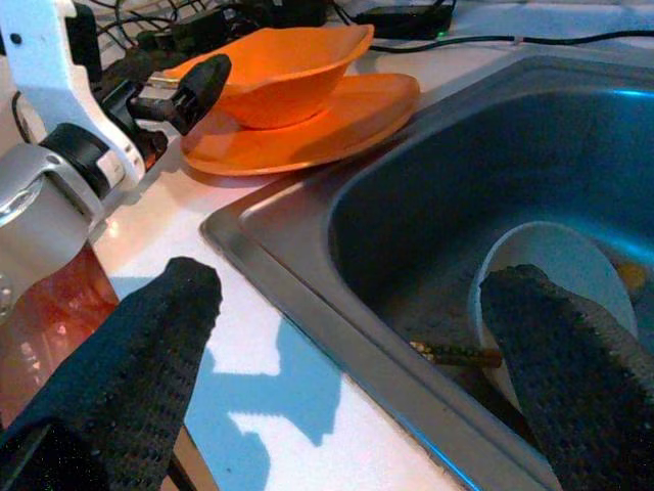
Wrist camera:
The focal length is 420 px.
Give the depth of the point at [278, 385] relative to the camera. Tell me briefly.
Its depth is about 8 inches.
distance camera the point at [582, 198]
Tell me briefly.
About 17 inches from the camera.
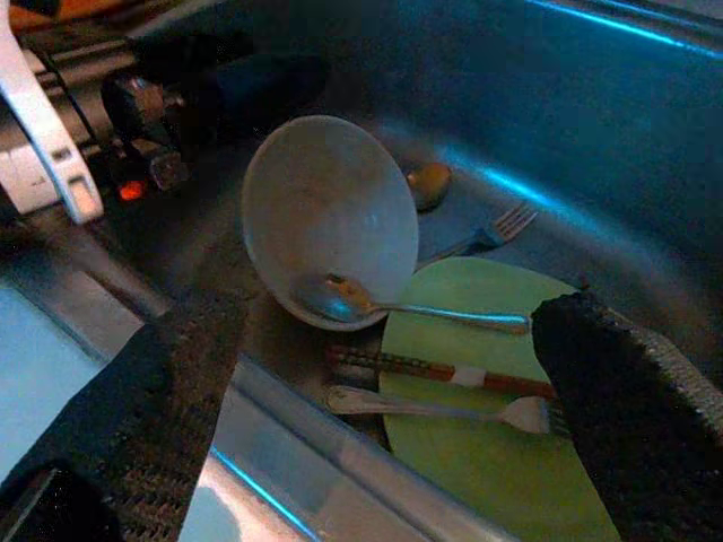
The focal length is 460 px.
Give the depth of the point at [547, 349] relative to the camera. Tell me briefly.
Its depth is about 4 inches.
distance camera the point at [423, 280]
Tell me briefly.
About 15 inches from the camera.
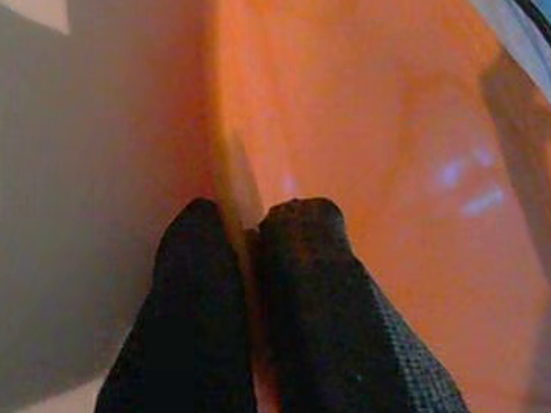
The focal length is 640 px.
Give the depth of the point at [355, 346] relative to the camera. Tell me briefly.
Its depth is about 3 inches.
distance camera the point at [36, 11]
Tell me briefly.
About 4 inches from the camera.
